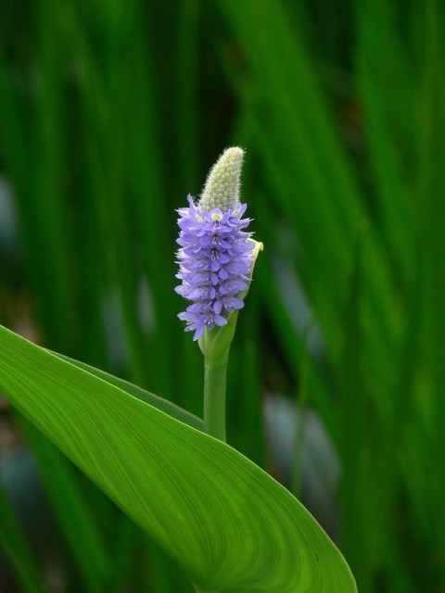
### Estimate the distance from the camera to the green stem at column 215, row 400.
575 mm

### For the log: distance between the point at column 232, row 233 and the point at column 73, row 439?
114 mm

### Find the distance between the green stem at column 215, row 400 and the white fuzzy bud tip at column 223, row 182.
98 mm

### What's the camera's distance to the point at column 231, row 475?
539 mm

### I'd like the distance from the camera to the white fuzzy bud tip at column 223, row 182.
573 mm

